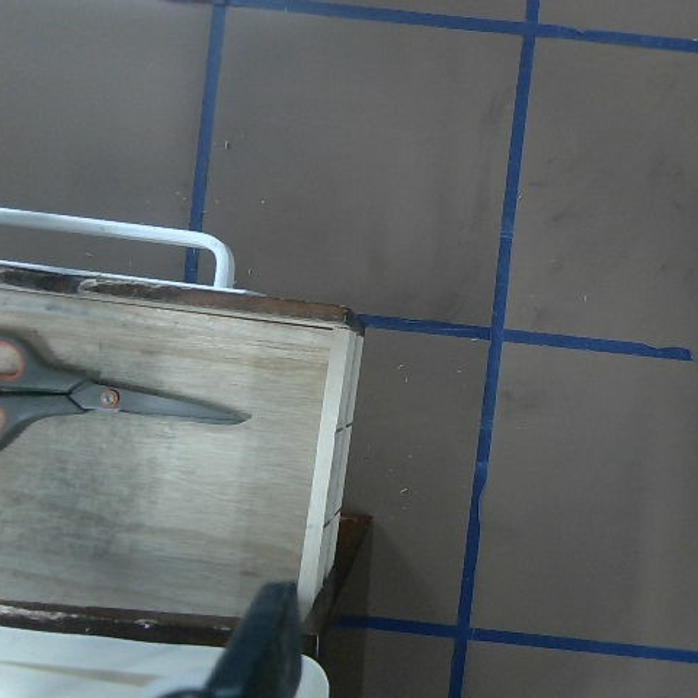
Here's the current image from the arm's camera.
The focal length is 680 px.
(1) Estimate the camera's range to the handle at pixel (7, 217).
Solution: About 38 cm
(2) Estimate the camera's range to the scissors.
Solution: About 41 cm
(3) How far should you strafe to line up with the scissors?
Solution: 27 cm left
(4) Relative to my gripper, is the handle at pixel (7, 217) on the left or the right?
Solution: Left
